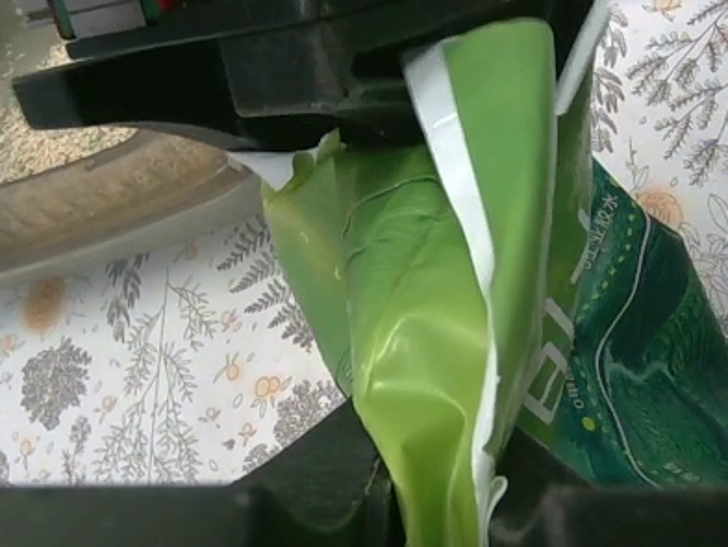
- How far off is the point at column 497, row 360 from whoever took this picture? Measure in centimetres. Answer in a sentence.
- The point at column 497, row 360 is at a depth of 9.0 centimetres.
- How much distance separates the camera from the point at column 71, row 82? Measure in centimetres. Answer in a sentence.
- The camera is separated from the point at column 71, row 82 by 13.7 centimetres.
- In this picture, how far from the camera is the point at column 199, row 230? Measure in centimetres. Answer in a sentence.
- The point at column 199, row 230 has a depth from the camera of 44.7 centimetres.
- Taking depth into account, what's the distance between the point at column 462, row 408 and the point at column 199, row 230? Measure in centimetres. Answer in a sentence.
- Going straight from the point at column 462, row 408 to the point at column 199, row 230 covers 37.6 centimetres.
